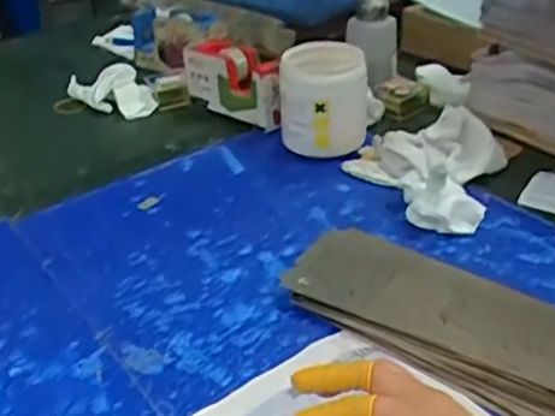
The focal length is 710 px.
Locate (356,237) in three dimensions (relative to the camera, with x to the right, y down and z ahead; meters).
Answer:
(0.069, 0.026, 0.613)

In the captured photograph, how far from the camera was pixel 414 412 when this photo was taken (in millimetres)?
409

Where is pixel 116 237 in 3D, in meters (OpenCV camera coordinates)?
(-0.150, 0.028, 0.665)

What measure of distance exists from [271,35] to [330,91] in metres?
0.282

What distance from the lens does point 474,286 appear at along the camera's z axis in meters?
0.553

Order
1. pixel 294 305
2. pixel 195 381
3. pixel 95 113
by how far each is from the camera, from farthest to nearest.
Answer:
1. pixel 95 113
2. pixel 294 305
3. pixel 195 381

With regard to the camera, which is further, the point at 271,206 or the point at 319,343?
the point at 271,206

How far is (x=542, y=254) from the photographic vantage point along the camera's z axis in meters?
0.613

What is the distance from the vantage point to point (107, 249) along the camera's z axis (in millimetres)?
650

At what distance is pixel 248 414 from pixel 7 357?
0.643ft

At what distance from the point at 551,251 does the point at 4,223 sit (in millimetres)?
513

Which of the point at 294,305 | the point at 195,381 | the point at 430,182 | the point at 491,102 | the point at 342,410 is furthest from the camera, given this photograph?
the point at 491,102

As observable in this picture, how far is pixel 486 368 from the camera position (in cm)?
49.6

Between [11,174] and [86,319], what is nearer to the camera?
[86,319]

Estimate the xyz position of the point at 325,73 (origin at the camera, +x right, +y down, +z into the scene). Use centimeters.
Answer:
(4.9, -13.7, 72.2)

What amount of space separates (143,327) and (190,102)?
37.2cm

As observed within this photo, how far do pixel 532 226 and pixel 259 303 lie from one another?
0.874 feet

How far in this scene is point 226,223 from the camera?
668 millimetres

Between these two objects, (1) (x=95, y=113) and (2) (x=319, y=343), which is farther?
(1) (x=95, y=113)

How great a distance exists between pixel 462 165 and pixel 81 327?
40.0 cm

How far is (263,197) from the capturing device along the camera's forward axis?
692 mm

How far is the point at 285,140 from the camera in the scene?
77.1 centimetres

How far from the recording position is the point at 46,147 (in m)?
0.844
